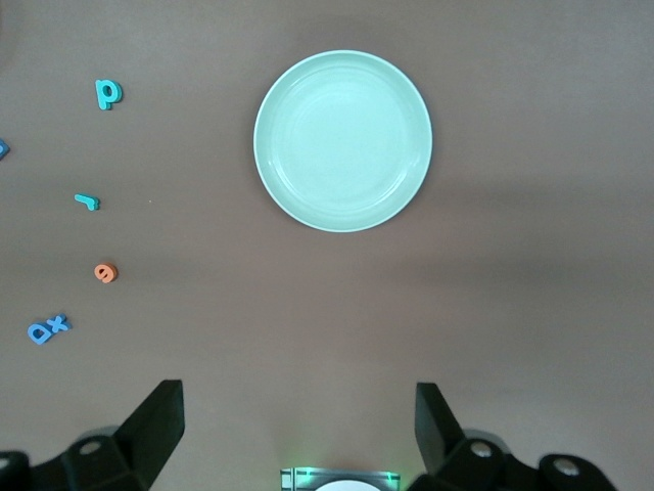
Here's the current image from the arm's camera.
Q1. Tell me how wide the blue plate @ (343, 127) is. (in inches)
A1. 7.8 in

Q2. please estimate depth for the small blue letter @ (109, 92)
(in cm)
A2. 45.3 cm

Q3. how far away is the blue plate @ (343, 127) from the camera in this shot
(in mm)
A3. 454 mm

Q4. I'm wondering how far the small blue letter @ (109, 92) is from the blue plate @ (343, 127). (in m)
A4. 0.274 m

